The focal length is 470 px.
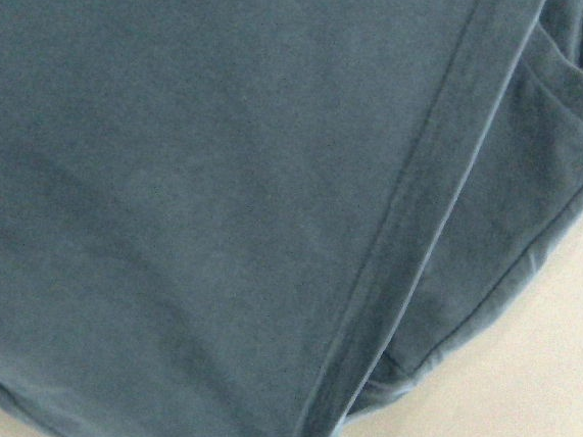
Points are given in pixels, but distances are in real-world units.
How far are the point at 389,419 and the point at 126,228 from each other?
128 mm

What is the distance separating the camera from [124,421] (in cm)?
15.1

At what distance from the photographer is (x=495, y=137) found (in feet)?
0.638

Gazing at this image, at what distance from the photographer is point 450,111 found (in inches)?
7.17

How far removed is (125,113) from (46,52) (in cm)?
3.0

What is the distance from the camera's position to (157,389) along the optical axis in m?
0.154

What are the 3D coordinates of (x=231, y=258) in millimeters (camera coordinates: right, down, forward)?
(-21, 14, 164)

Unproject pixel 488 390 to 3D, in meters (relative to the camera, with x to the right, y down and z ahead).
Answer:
(0.084, 0.074, 0.203)

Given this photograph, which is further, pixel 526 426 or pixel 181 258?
pixel 526 426

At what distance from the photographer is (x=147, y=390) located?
153mm

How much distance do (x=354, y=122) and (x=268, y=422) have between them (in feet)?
0.363

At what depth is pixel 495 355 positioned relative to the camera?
8.02 inches

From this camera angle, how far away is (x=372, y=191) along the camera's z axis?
0.176 meters

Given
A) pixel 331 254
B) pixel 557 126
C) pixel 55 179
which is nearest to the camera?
pixel 55 179

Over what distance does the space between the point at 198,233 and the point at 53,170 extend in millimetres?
51

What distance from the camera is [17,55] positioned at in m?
0.146

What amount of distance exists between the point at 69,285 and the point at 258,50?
10.2 cm

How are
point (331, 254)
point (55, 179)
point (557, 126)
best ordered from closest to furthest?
1. point (55, 179)
2. point (331, 254)
3. point (557, 126)

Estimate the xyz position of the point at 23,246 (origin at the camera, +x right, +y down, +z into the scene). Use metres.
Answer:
(-0.085, 0.009, 0.148)

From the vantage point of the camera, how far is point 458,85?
18.4 cm

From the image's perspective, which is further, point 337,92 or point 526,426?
point 526,426

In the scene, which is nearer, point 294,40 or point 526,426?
point 294,40

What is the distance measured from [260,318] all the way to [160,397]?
0.042 m
